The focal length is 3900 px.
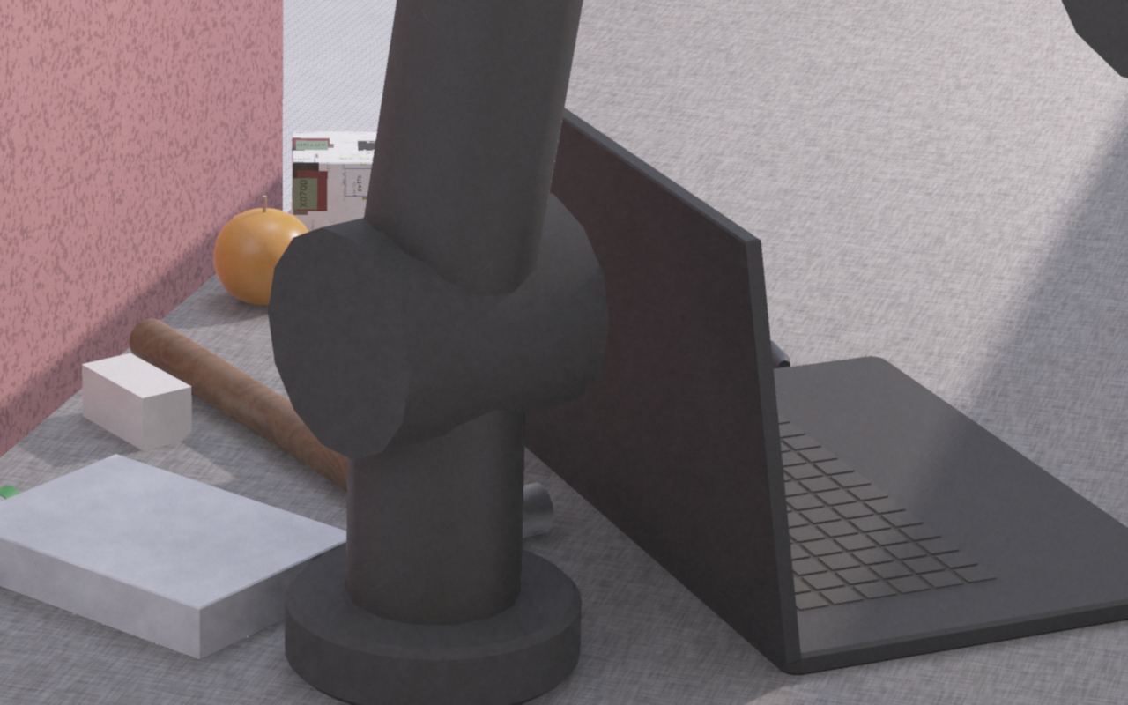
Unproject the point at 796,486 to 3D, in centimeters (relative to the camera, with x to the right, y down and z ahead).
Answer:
(12.3, 7.1, 206.5)

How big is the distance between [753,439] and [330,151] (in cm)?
63.0

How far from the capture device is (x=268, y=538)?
1.944 m

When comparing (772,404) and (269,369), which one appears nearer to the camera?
(772,404)

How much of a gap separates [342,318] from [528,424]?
0.357 m

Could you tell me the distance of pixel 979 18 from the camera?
299.9cm

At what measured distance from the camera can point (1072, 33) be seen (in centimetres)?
296.6

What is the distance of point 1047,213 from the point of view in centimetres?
255.3

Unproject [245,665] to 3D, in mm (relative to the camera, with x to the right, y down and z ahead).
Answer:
(-152, 150, 1868)

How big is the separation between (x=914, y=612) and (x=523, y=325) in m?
0.271

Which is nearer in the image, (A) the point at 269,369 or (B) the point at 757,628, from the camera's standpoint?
(B) the point at 757,628

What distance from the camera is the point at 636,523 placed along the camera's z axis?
200.8cm

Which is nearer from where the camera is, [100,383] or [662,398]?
[662,398]

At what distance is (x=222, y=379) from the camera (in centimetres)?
216.3

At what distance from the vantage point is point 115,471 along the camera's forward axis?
202.1 centimetres

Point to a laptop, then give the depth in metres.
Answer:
(857,455), 2.113 metres

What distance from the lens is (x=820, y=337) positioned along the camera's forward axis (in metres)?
2.319

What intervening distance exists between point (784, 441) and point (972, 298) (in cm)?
30.8
